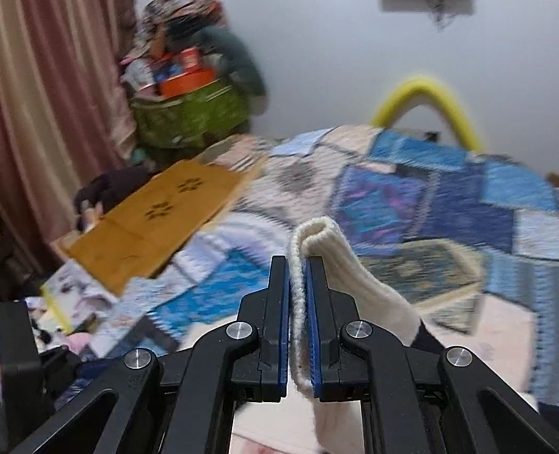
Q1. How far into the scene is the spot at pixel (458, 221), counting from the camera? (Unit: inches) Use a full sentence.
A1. Along the camera's viewing axis, the spot at pixel (458, 221) is 22.4 in out.

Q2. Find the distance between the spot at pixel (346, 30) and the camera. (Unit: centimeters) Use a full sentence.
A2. Looking through the camera, the spot at pixel (346, 30) is about 127.5 cm away.

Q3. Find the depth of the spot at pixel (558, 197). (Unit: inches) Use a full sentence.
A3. In camera coordinates, the spot at pixel (558, 197) has a depth of 20.8 in.

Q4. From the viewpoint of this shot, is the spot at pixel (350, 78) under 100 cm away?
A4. no

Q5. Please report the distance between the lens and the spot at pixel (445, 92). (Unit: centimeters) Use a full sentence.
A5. In this image, the depth of the spot at pixel (445, 92) is roughly 122.1 cm.

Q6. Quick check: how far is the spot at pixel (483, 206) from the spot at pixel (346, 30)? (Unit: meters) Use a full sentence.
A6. Taking depth into account, the spot at pixel (483, 206) and the spot at pixel (346, 30) are 1.127 m apart.

